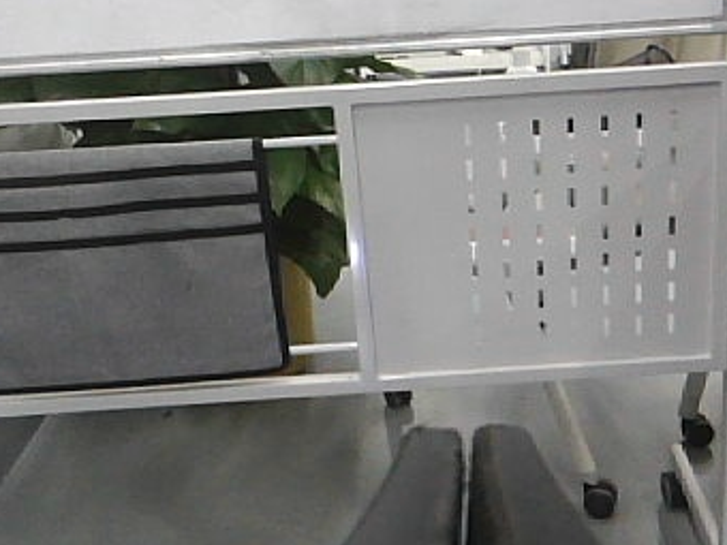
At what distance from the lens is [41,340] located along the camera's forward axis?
4.230 ft

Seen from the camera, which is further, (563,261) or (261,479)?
(261,479)

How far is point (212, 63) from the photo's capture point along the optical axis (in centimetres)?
116.8

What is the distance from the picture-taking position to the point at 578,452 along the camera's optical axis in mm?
1736

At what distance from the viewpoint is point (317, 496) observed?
180.9 centimetres

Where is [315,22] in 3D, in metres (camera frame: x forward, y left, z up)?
(1.151, 0.052, 0.271)

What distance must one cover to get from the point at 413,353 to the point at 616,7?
469 mm

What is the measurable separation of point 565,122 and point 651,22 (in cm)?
14.3

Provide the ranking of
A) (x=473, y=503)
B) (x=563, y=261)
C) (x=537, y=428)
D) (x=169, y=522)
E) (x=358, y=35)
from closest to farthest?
(x=473, y=503)
(x=358, y=35)
(x=563, y=261)
(x=169, y=522)
(x=537, y=428)

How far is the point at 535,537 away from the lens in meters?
0.091

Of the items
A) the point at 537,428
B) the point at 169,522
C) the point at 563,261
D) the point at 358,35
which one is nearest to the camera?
the point at 358,35

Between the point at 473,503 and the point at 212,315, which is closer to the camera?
the point at 473,503

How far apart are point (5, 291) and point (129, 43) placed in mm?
326

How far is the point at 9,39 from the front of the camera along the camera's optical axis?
3.863 feet

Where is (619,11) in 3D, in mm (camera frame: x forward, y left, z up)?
(1130, -277, 285)

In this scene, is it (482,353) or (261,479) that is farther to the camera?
(261,479)

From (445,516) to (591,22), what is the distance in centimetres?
110.8

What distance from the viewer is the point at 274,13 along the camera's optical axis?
1.150 meters

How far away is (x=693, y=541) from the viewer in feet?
5.162

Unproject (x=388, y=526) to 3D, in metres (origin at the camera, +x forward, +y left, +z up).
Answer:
(0.094, -0.002, -0.022)

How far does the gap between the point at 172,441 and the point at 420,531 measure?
6.538 feet

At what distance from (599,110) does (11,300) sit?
2.317ft

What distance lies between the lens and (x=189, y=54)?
1.167 m
